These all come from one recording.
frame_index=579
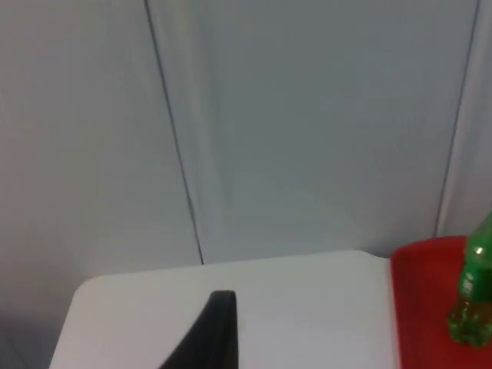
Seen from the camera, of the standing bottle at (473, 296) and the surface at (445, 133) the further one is the surface at (445, 133).
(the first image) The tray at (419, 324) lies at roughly 676 mm from the camera.
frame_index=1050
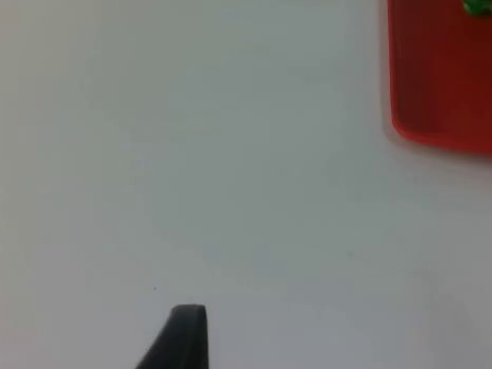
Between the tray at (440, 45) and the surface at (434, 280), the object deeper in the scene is the tray at (440, 45).
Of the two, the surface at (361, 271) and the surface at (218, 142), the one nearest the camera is the surface at (361, 271).
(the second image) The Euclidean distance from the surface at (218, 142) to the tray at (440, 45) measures 226 mm.
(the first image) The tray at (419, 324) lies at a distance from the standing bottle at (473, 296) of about 115 mm.
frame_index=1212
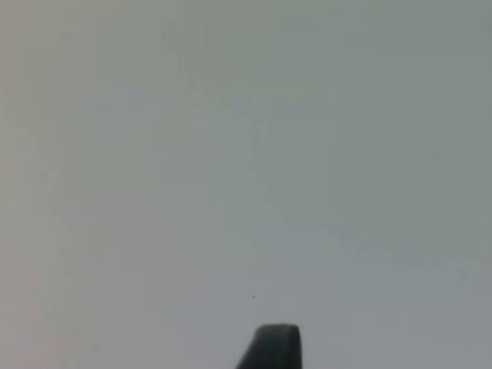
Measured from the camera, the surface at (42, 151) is 546 mm away.
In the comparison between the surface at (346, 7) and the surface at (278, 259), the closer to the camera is the surface at (278, 259).
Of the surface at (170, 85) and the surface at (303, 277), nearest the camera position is the surface at (303, 277).
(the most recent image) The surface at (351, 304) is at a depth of 445 mm.
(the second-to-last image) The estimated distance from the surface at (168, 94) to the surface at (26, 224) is 169 mm.
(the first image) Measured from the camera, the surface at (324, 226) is 773 mm away.
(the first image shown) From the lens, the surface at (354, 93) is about 635 mm away.
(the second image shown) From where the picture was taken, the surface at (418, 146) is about 521 mm away.
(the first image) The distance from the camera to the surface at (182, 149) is 673 mm.
